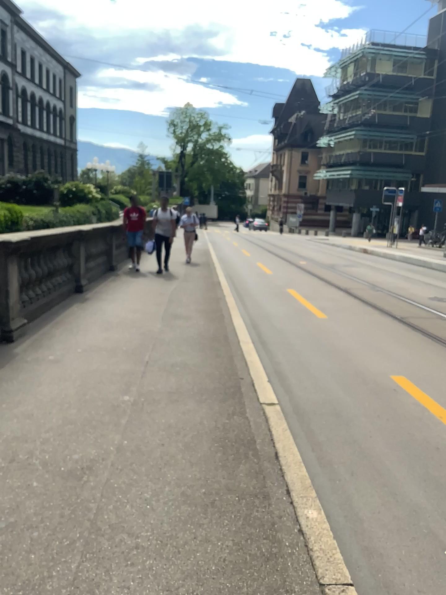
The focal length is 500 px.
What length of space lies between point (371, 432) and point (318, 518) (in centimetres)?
148

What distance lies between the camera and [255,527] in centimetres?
246

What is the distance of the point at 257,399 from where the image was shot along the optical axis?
4199 mm

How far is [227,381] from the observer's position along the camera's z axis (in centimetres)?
470

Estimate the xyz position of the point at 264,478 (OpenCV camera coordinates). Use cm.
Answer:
(25, 111, 295)

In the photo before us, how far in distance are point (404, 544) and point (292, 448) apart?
97cm

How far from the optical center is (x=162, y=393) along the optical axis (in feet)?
13.9

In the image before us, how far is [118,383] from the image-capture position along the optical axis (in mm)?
4387

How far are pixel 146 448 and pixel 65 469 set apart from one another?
53 cm

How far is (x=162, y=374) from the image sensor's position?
473 cm

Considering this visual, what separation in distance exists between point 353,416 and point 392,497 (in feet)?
4.23

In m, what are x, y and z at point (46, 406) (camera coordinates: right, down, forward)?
(-1.32, 0.87, 3.77)

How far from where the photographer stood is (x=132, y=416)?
12.2ft

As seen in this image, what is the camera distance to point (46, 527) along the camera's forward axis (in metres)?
2.35

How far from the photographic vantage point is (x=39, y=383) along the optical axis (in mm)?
4242

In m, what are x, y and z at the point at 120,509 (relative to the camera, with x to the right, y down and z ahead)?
(-0.51, 1.11, 2.54)

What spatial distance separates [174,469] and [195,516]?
18.7 inches
